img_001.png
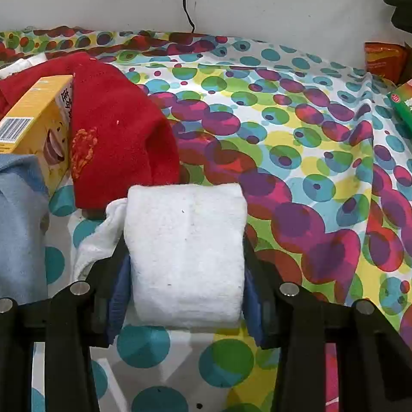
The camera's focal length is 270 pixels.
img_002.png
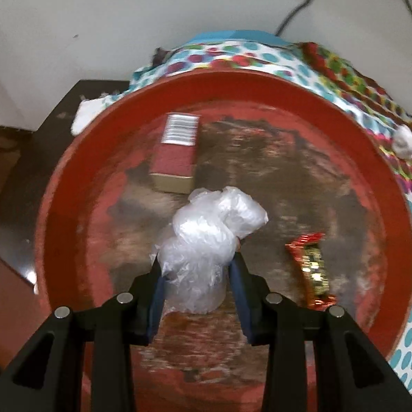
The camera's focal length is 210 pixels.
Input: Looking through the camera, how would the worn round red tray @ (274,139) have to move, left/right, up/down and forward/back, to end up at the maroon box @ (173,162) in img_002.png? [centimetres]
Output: 9.4 left / 3.4 down / 4.8 back
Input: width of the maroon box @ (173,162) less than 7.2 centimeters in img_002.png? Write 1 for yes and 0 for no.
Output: 1
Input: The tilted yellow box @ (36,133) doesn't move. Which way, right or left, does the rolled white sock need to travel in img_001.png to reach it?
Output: left
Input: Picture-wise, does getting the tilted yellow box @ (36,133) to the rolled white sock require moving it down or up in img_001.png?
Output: down
